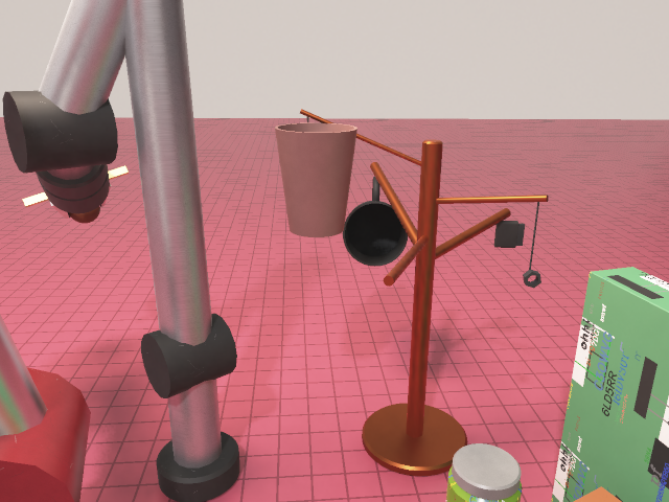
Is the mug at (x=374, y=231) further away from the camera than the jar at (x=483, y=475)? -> Yes.
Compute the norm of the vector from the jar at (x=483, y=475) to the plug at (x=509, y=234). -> Roughly 12.5 in.
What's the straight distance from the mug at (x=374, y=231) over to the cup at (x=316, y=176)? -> Roughly 13.2 in.
